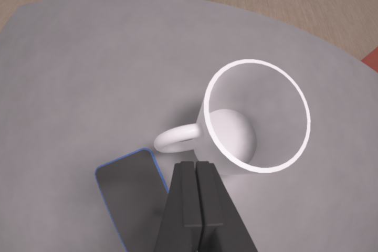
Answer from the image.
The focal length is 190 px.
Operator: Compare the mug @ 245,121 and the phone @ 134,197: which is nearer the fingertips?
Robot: Nearer: the phone
